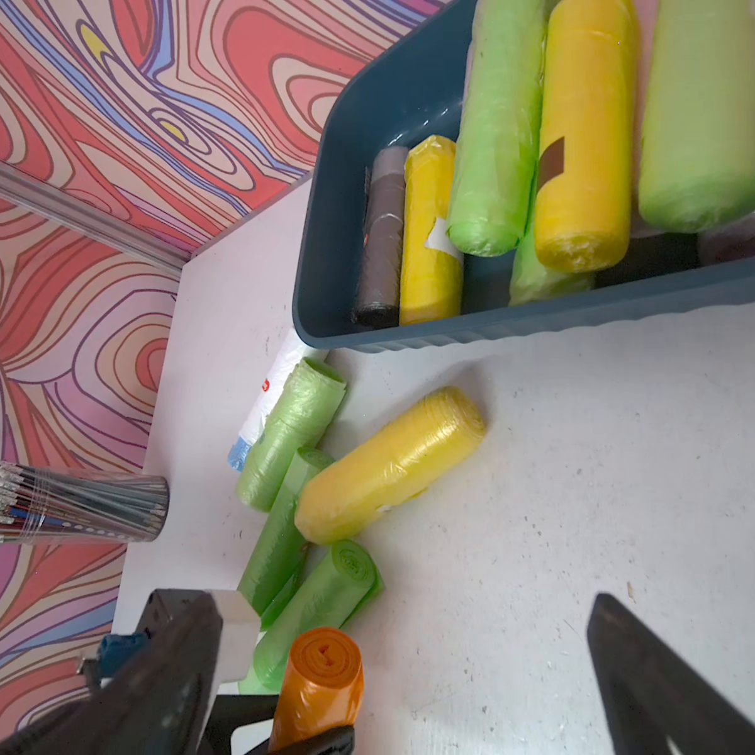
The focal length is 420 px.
How far are the gripper fingertips from the orange roll located at (324, 674)?
0.189 m
How far are the tips of the gripper jaws from the yellow roll located at (437, 433)?
0.186 m
How far ahead along the tool axis is the dark teal storage box located at (399, 103) from the TCP?
0.401 m
What is the two-direction offset between the gripper axis and the dark teal storage box located at (399, 103)?
Left: 0.006 m, up: 0.125 m
How far apart sideways are the gripper tips and the pale green roll located at (722, 43), and in what direction?
Right: 0.131 m
Hand frame: the pale green roll located at (722, 43)'s up/down offset from the tool axis?
Up: 0.125 m
